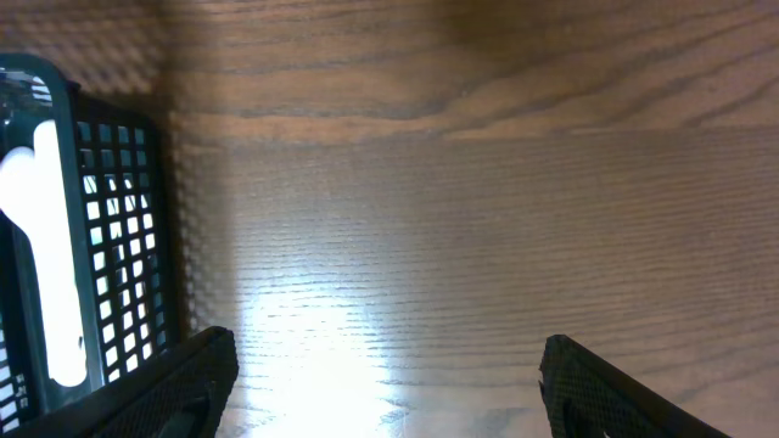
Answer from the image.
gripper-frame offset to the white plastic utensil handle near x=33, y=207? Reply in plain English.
Go 8.7 inches to the left, 0.9 inches down and 5.9 inches forward.
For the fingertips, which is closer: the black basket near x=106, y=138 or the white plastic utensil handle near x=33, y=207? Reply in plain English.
Should be the black basket.
